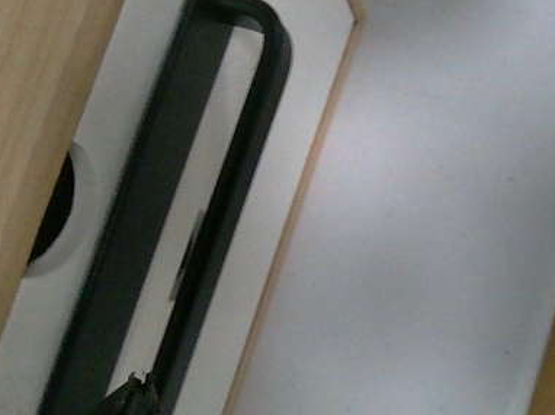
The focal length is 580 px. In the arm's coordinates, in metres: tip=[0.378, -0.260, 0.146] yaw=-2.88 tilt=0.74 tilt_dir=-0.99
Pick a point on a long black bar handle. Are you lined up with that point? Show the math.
Long black bar handle: at (237, 9)
Going straight down, the gripper lands at: (447, 370)
Gap right in the image ≈ -0.056 m
Gap up in the image ≈ 0.115 m
Image right, in the arm's axes = (cos(yaw), sin(yaw)) = (cos(-2.88), sin(-2.88)) = (-0.966, -0.259)
Image up, in the arm's axes = (-sin(yaw), cos(yaw)) = (0.259, -0.966)
Move = gap right × image right + gap up × image up = -0.056 × (-0.966, -0.259) + 0.115 × (0.259, -0.966) = (0.084, -0.097) m
Target = tip + move = (0.378, -0.260) + (0.084, -0.097) = (0.462, -0.357) m
Length of the move = √(0.084² + (-0.097)²) = 0.128 m
Lined up (within 0.02 m)? 0.128 ≥ 0.02, so no
